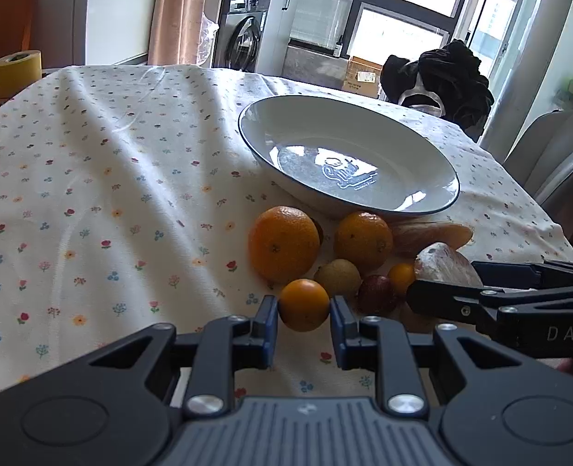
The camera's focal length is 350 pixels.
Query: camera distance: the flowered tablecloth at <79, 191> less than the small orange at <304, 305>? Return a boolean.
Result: false
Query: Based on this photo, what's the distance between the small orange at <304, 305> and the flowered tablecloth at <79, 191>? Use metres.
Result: My estimate is 0.192 m.
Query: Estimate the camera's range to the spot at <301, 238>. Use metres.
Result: It's 0.192 m away.
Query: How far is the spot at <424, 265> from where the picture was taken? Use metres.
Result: About 0.190 m.
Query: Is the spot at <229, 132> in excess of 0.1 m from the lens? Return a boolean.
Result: true
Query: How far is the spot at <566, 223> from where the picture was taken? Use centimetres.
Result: Estimated at 100.2 cm.
